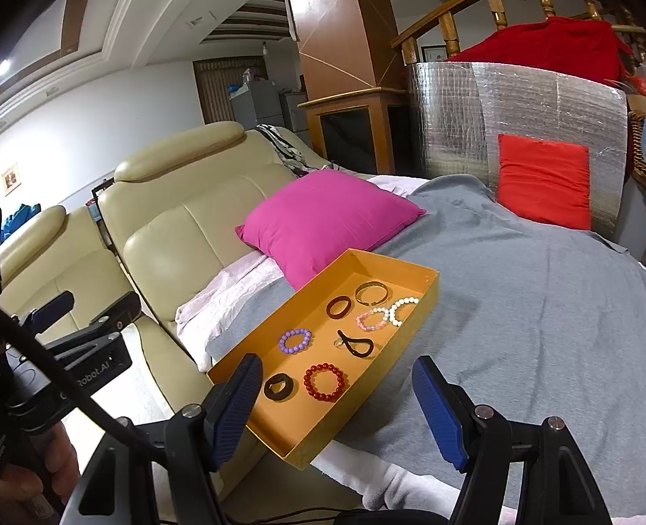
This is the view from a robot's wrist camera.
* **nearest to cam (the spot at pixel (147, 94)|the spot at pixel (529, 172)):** spot at pixel (529, 172)
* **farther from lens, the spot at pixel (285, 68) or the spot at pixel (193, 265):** spot at pixel (285, 68)
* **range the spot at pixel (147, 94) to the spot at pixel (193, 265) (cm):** 416.3
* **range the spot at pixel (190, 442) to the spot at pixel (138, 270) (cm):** 74.9
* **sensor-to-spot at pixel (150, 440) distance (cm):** 6.0
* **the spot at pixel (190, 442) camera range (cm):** 6.0
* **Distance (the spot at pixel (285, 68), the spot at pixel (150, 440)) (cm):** 605.6
